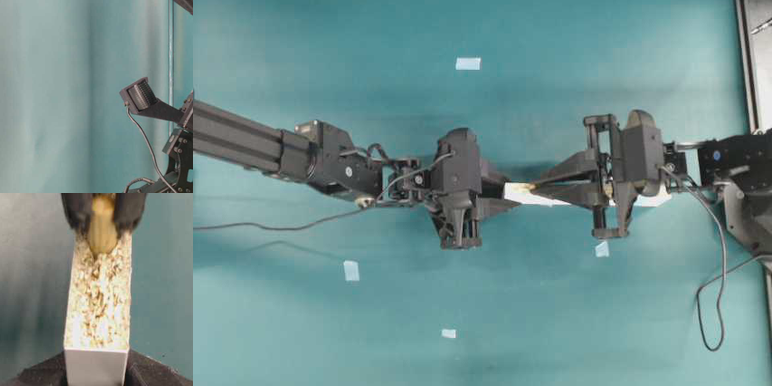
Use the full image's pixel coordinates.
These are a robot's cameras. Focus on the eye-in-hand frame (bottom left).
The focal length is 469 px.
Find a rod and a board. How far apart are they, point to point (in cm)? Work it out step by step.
Rod: pixel (103, 227), depth ≈ 11.7 cm
Board: pixel (99, 300), depth ≈ 11.8 cm
Difference in the image plane ≈ 1.8 cm
Depth difference = 11.8 - 11.7 = 0.1 cm
Distance = √(difference in the image plane² + depth difference²) = √(1.8² + 0.1²) = 1.8 cm
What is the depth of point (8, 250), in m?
0.169
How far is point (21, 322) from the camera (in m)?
0.156
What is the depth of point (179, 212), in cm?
17.9
